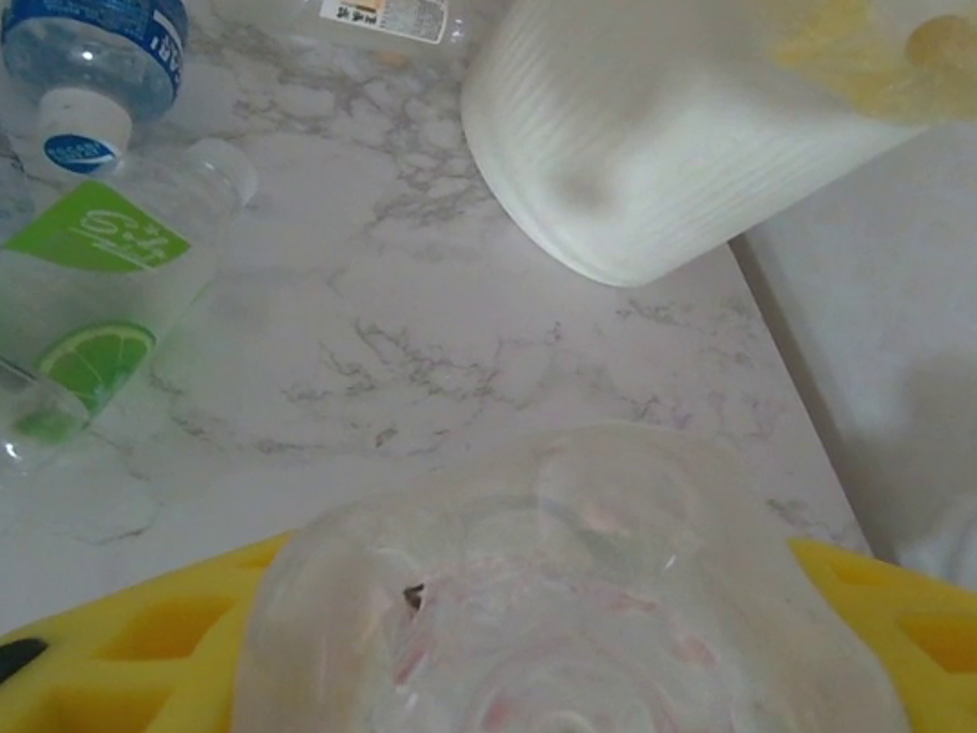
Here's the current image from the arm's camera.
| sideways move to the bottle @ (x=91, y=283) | 16cm left. |
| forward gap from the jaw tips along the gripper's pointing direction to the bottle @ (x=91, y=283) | 15cm. |
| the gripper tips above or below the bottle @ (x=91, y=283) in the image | Below. |
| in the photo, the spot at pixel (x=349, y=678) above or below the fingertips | Below. |
